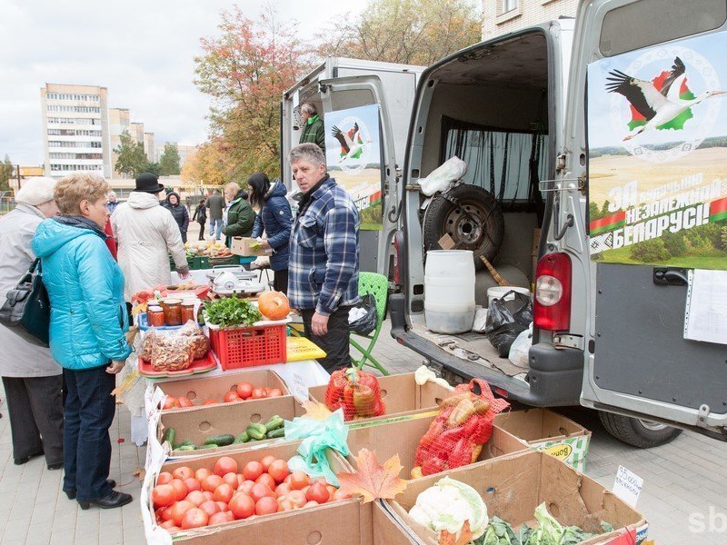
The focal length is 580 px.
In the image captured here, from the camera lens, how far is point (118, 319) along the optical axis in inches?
124

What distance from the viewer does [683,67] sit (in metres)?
2.67

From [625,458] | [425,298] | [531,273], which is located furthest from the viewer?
[531,273]

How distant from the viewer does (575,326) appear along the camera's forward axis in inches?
129

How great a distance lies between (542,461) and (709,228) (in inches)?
54.3

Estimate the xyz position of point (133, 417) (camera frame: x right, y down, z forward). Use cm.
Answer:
(-165, 104, 416)

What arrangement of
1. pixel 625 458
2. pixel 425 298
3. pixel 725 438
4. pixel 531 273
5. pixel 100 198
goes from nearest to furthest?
pixel 725 438
pixel 100 198
pixel 625 458
pixel 425 298
pixel 531 273

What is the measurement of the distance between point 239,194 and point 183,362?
577cm

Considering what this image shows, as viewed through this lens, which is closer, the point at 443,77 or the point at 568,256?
the point at 568,256

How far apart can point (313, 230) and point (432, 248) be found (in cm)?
156

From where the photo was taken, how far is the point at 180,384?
314 cm

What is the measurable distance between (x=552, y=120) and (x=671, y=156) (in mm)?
741

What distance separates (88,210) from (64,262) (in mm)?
321

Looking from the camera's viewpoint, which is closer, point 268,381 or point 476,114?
point 268,381

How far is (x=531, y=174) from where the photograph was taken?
19.8 ft

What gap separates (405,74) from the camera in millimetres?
6839

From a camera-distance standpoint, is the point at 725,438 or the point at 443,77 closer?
the point at 725,438

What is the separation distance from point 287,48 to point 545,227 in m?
16.5

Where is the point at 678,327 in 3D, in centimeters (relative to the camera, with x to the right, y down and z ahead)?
(154, 27, 280)

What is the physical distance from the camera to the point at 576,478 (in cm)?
205

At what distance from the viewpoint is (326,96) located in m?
6.57

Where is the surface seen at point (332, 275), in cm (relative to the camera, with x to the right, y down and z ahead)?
(-20, 2, 371)

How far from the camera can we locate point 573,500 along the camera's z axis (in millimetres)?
2064
